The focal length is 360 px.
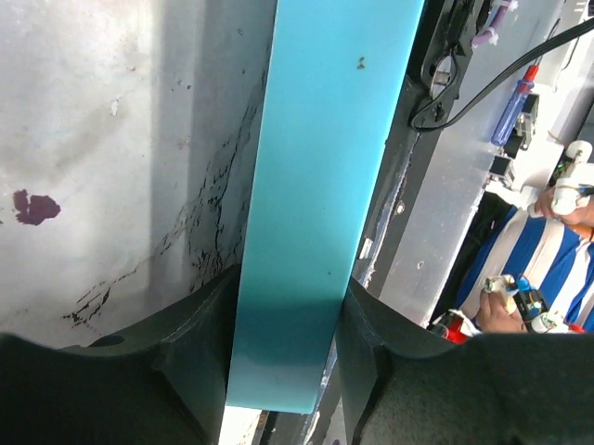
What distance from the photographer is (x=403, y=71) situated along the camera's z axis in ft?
0.294

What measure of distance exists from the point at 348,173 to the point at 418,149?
0.201 meters

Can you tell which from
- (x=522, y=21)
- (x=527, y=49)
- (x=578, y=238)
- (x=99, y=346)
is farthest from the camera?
(x=578, y=238)

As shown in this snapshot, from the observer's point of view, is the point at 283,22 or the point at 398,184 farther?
the point at 398,184

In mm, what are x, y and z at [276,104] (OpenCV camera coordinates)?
(-6, -31, 91)

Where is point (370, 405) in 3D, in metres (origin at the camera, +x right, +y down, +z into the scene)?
(0.014, 0.035, 0.071)

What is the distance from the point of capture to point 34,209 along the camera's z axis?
0.265ft

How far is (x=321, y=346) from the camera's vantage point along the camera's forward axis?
0.119 meters

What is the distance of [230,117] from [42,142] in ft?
0.179

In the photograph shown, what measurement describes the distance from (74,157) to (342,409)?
381 millimetres

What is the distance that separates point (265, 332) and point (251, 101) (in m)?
0.076

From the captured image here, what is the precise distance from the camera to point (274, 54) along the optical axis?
0.284ft

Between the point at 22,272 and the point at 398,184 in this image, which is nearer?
the point at 22,272

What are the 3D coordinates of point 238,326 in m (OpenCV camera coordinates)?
(-0.020, 0.032, 0.116)

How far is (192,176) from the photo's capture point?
11.4 centimetres

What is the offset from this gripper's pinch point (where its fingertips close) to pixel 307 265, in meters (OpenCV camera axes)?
(0.009, -0.007, -0.041)

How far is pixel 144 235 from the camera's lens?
0.107m

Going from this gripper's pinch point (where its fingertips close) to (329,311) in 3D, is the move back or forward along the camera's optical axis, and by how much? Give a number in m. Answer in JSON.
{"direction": "back", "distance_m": 0.034}

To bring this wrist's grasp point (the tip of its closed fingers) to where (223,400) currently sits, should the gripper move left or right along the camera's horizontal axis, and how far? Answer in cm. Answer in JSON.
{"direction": "left", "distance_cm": 2.0}

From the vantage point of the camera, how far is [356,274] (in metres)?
0.278

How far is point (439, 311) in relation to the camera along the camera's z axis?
1.028 m

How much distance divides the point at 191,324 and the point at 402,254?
0.994 feet

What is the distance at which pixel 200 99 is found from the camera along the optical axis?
0.105m

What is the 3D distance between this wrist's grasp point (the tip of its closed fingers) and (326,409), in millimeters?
254

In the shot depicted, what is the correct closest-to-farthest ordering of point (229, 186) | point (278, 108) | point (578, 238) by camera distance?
point (278, 108) → point (229, 186) → point (578, 238)

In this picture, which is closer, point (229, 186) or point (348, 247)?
point (348, 247)

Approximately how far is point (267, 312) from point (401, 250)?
264mm
